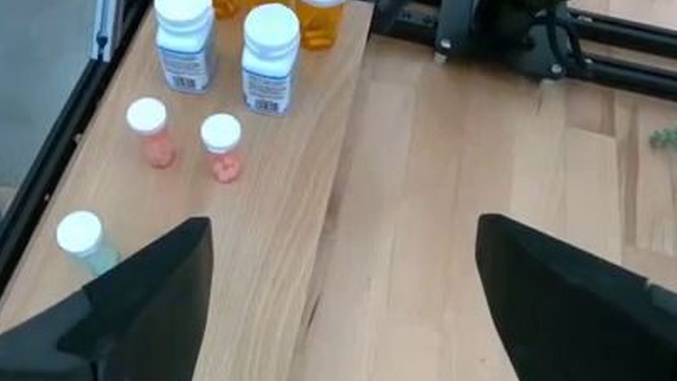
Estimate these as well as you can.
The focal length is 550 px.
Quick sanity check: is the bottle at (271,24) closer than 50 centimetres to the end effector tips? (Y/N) Y.
